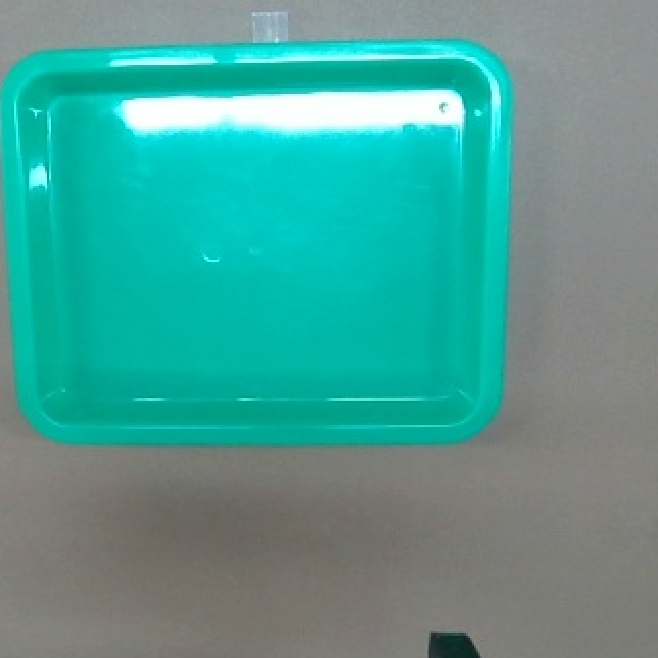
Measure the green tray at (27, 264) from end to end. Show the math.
Actual span ≈ 33.2 cm
Opposite edges: (7, 242), (507, 242)
Span in pixels = 507 - 7 = 500 px
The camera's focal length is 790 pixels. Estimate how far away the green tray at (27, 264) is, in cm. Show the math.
Depth = focal length · actual span / span in pixels = 790 · 33.2 / 500 = 52.5 cm
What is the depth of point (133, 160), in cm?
54.4
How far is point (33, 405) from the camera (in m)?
0.552
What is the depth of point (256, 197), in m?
0.545
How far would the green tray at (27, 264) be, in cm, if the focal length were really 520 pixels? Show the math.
Depth = focal length · actual span / span in pixels = 520 · 33.2 / 500 = 34.5 cm
